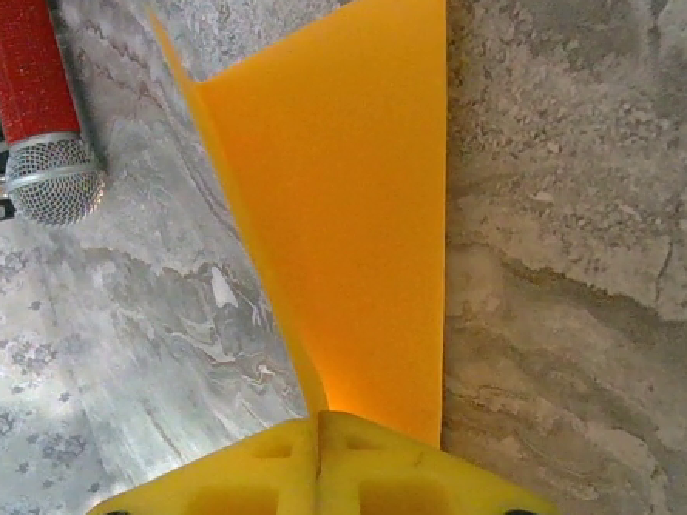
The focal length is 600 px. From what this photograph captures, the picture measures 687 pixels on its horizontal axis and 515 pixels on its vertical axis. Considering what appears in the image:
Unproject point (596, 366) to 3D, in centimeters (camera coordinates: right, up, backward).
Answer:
(4.5, -1.9, -11.1)

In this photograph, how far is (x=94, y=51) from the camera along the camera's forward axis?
0.287 metres

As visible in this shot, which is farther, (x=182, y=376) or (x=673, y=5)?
(x=182, y=376)

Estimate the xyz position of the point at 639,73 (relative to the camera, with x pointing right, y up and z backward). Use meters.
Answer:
(0.043, 0.027, -0.088)

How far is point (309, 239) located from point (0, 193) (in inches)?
18.97

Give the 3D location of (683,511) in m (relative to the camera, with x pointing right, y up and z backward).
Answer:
(0.057, -0.043, -0.107)

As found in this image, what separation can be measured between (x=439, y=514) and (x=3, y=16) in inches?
13.07

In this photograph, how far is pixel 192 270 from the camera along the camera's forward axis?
10.48 inches

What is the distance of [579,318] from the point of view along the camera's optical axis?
11.1cm

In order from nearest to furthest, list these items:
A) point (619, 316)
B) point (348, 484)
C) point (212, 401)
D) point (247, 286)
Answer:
1. point (348, 484)
2. point (619, 316)
3. point (247, 286)
4. point (212, 401)

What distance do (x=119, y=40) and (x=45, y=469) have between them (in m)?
0.599

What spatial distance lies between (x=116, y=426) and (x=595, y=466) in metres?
0.519

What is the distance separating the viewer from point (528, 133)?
10.6 cm

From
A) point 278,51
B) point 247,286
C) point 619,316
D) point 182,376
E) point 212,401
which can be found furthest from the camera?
point 182,376

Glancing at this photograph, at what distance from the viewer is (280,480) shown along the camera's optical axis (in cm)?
7.2

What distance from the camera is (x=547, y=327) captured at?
0.117 m

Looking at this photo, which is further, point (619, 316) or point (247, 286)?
point (247, 286)

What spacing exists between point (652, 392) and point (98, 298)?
0.425 meters

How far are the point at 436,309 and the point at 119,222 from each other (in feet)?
0.829

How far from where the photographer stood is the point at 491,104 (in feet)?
0.362

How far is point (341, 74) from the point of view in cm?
12.5

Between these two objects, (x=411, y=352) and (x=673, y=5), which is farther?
(x=411, y=352)

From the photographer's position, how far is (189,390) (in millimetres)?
326
